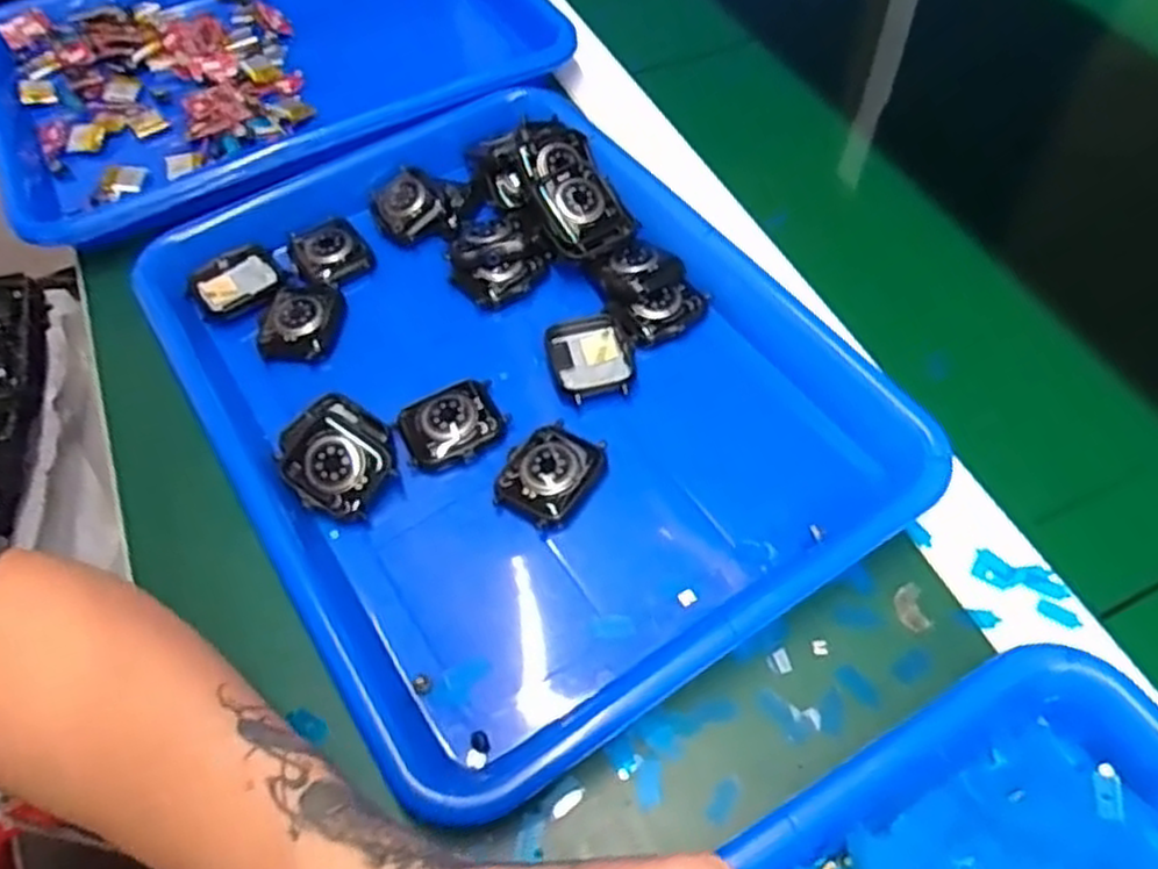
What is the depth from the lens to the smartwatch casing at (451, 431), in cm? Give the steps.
Opposite edges: (406, 448), (496, 406)
Real size across the view ≈ 4.4 cm
Size in the image = √((496 − 406)² + (448 − 406)²) = 99 px
Focal length ≈ 860 px
Depth = focal length × real size ÷ size in the image = 860 × 4.4 ÷ 99 = 38.2 cm
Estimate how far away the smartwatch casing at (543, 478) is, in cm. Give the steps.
Opposite edges: (577, 436), (527, 521)
Real size across the view ≈ 4.2 cm
Size in the image = √((577 − 527)² + (521 − 436)²) = 99 px
Depth = focal length × real size ÷ size in the image = 860 × 4.2 ÷ 99 = 36.5 cm
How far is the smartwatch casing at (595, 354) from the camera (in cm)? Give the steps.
Opposite edges: (549, 368), (632, 350)
Real size across the view ≈ 4.1 cm
Size in the image = √((632 − 549)² + (368 − 350)²) = 85 px
Depth = focal length × real size ÷ size in the image = 860 × 4.1 ÷ 85 = 41.5 cm
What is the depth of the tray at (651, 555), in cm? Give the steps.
Opposite edges: (358, 148), (647, 711)
Real size across the view ≈ 29.3 cm
Size in the image = √((647 − 358)² + (711 − 148)²) = 633 px
Depth = focal length × real size ÷ size in the image = 860 × 29.3 ÷ 633 = 39.8 cm
